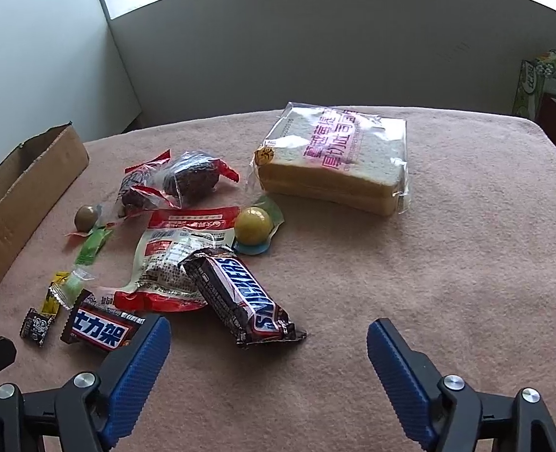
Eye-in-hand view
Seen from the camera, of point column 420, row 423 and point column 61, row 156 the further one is point column 61, row 156.
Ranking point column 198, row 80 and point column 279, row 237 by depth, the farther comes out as point column 198, row 80.
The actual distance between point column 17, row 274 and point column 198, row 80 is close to 0.662 meters.
